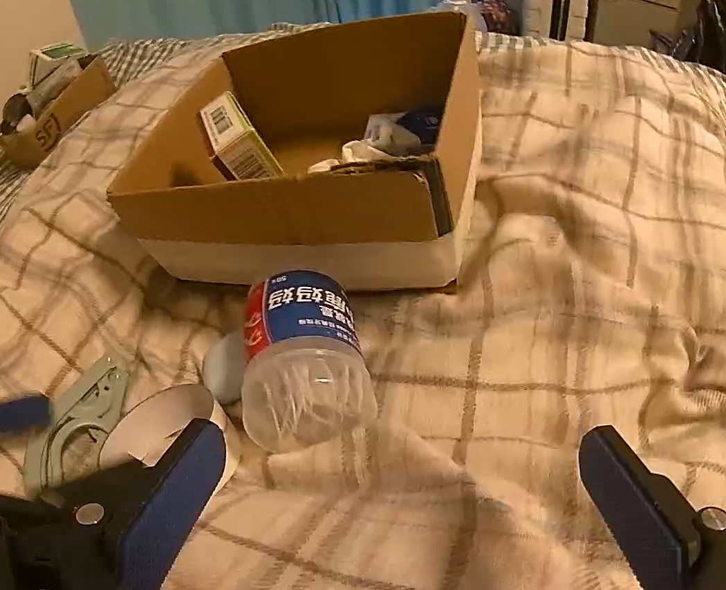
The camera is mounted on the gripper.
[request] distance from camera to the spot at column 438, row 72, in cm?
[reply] Approximately 31.2 centimetres
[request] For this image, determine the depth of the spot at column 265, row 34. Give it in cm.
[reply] Approximately 52.7 centimetres
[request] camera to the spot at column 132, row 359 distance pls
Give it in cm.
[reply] Approximately 28.9 centimetres
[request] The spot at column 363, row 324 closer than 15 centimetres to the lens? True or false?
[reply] False
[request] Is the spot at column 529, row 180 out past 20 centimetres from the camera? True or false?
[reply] True
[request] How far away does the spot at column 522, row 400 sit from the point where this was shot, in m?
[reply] Approximately 0.200 metres
